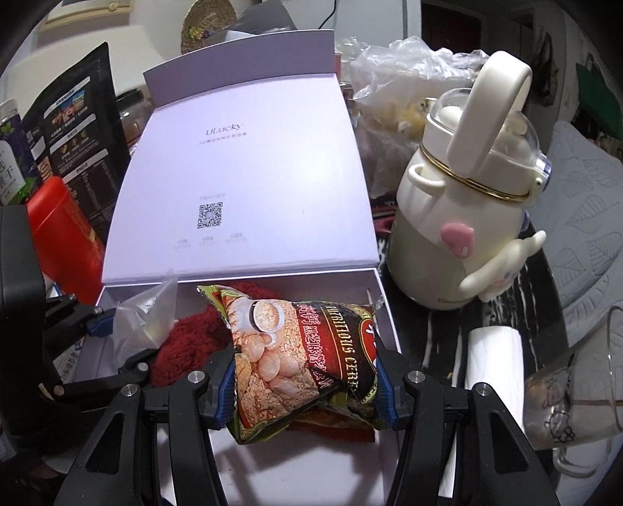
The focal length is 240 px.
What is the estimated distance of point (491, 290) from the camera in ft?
0.381

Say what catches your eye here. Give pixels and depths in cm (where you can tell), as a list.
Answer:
- red fluffy cloth (187, 343): 11.7 cm
- small orange packet (331, 428): 11.5 cm
- glass cup (576, 389)
- open lilac box (296, 479)
- cereal packet (296, 358): 8.8 cm
- red canister (58, 238)

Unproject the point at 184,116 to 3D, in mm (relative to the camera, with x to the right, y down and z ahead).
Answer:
(-128, -156, 191)

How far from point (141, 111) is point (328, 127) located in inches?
13.83

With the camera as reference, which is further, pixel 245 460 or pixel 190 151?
pixel 190 151

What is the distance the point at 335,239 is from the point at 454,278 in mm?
81

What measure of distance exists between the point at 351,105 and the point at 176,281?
21.6cm

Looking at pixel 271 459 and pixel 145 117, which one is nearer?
pixel 271 459

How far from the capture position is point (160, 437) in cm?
12.2

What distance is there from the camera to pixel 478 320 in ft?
0.565

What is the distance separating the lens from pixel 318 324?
100mm

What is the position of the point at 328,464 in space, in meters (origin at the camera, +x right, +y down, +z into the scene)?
(0.014, 0.128, 0.115)

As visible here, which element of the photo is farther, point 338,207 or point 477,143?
point 338,207

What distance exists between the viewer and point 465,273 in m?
0.121

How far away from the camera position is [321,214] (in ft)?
0.506

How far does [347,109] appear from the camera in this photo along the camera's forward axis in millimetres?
190

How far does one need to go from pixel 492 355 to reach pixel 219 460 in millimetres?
207

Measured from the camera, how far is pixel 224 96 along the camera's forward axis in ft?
0.640
